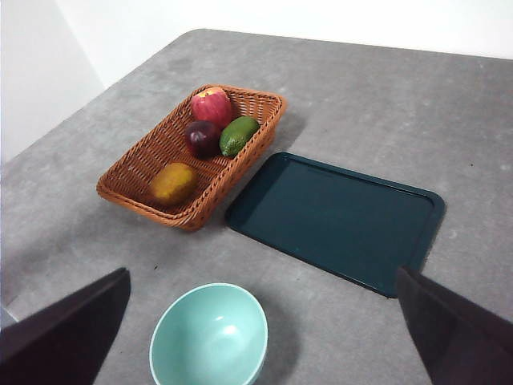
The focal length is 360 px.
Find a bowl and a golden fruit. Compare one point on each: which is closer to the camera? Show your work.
Bowl: at (208, 336), depth ≈ 40.7 cm
Golden fruit: at (173, 184), depth ≈ 52.5 cm
Compare the depths: 40.7 < 52.5
Closer to the camera: bowl
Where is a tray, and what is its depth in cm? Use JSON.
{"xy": [337, 220], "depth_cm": 48.2}
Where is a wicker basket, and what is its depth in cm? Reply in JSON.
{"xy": [136, 185], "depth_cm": 59.0}
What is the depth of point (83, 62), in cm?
138.0
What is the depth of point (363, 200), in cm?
49.6
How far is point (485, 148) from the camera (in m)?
0.521
